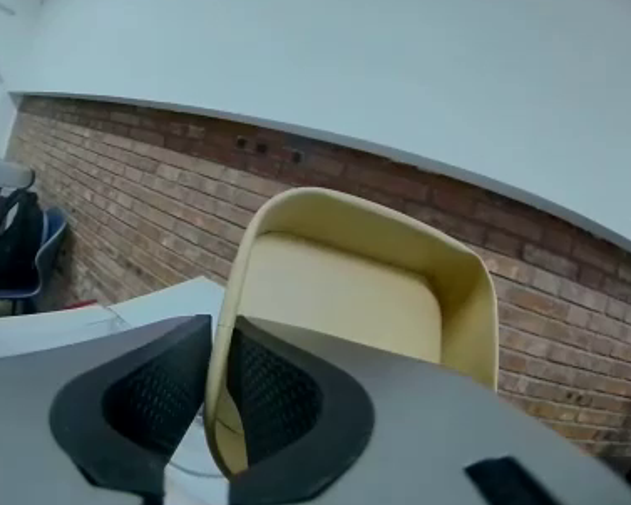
Q1. How far from the spot at (72,114) is the spot at (285,137)?
1. 132.8 cm
2. 77.7 cm
A1. 1. 132.8 cm

Q2. Roughly how far is the spot at (174,183) from the spot at (5,77) in the actual scene?
1. 113.9 cm
2. 224.1 cm
A2. 2. 224.1 cm

Q3. From this vantage point, how far off is the spot at (174,183)?
1. 155.4 cm
2. 80.4 cm
3. 300.0 cm
A3. 2. 80.4 cm

Q4. Please report the distance between the lens and the spot at (285,137).
1. 144.1 cm
2. 74.7 cm
A4. 2. 74.7 cm

Q5. Give me the depth of the spot at (5,77).
1. 308.1 cm
2. 69.9 cm
3. 646.9 cm
4. 146.7 cm
A5. 2. 69.9 cm

Q6. How far is the spot at (156,249) from me, looking through this camera?
1. 196.5 cm
2. 83.8 cm
3. 128.3 cm
A6. 2. 83.8 cm

Q7. depth of the spot at (119,111)
1. 57.1 cm
2. 80.8 cm
3. 40.4 cm
4. 28.5 cm
A7. 2. 80.8 cm

Q8. In this picture, how far from the camera is the spot at (72,114)?
1. 48.3 cm
2. 27.6 cm
3. 148.4 cm
4. 84.7 cm
A8. 4. 84.7 cm

